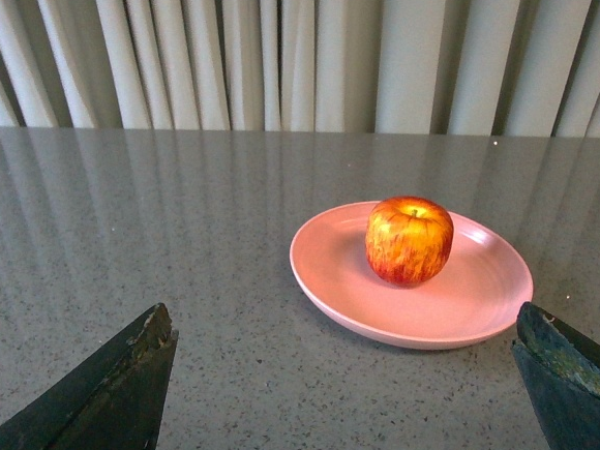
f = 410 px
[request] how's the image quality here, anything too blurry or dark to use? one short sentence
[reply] The scene is evenly lit and reasonably sharp, with nothing too blurry or dark to use.
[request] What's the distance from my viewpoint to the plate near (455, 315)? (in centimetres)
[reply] 31.6
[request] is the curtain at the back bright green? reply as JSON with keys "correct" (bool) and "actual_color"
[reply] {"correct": false, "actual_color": "off-white"}
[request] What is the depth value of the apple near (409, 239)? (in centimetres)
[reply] 30.8
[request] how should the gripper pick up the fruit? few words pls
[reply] Gently, around its sides
